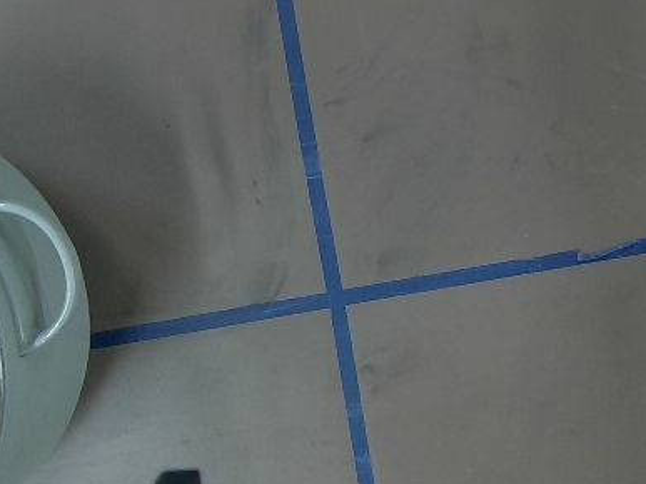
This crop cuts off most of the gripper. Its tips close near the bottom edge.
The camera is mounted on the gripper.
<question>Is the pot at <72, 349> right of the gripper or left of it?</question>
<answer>left</answer>
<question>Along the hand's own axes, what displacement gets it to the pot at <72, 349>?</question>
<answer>17.7 cm left, 4.8 cm down, 25.6 cm forward</answer>
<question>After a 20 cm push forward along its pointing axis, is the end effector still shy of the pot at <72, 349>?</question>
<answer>yes</answer>
